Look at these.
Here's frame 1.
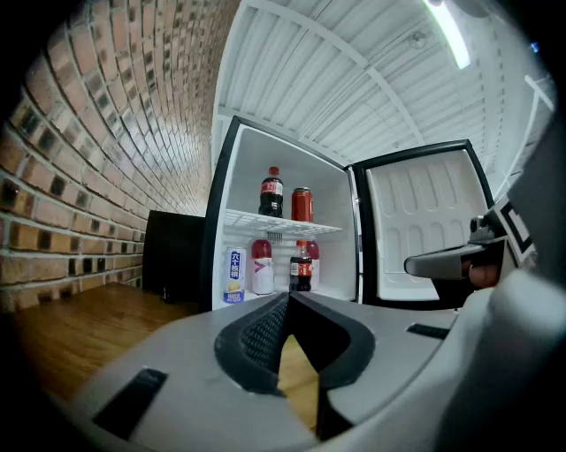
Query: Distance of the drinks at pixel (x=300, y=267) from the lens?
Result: 329mm
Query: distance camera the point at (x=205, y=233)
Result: 191mm
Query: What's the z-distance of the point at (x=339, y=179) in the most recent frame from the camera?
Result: 444mm
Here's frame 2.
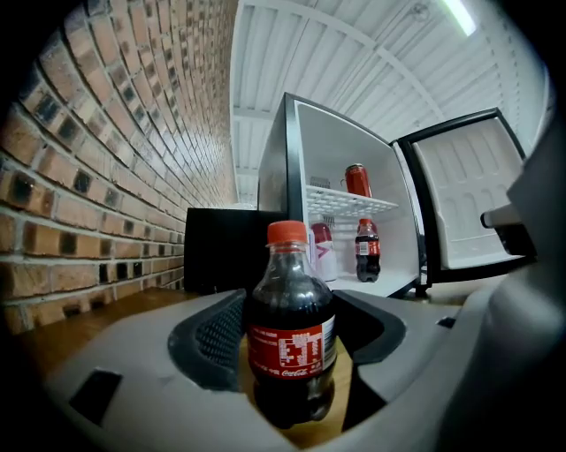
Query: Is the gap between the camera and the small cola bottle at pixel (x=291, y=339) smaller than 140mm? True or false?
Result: true
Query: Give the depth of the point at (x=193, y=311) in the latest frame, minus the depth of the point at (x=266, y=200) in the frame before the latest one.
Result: -265mm
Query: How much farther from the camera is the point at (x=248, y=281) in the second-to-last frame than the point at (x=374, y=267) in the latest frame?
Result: 94mm
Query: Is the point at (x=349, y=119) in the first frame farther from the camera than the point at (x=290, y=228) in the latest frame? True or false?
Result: true
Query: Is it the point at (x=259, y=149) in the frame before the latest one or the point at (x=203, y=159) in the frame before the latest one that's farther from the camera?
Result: the point at (x=203, y=159) in the frame before the latest one
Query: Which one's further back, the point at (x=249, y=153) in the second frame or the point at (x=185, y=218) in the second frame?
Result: the point at (x=249, y=153) in the second frame
